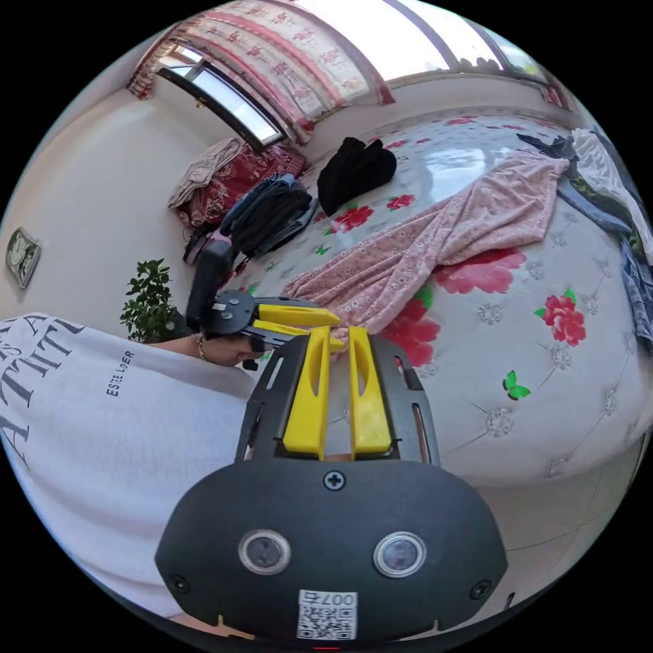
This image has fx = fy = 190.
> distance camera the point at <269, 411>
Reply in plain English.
It's 0.070 m away.
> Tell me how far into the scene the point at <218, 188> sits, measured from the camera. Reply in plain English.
The camera is 1.013 m from the point at <218, 188>.
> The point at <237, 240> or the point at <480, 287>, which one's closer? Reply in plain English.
The closer one is the point at <480, 287>.
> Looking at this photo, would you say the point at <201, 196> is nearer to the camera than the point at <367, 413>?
No.
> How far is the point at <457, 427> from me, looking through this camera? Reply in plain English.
I'd estimate 0.216 m.
